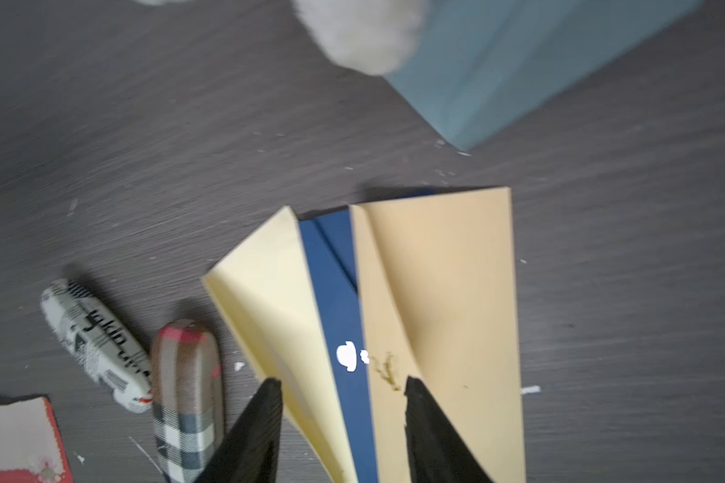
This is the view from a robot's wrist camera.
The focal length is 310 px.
Query: Does the pale yellow envelope near (277, 303) lie on the left-hand or right-hand side of the gripper?
Result: Pretty sure it's left.
Query: Across and up/down, how far is the light blue folded paper near (542, 29) from where the TCP is pointing, in meters?
Result: I'd say 0.122 meters to the right and 0.102 meters up.
Query: remaining gripper advance to the pale yellow envelope near (277, 303), in meters?
Result: Approx. 0.146 meters.
Query: How much farther forward along the gripper's pointing direction is the blue envelope near (338, 283) than the fingertips, in meters?
Result: 0.135 meters ahead.
Query: How far forward until the jaws are level with the tan envelope near (447, 297), in meters?
Result: 0.116 meters.
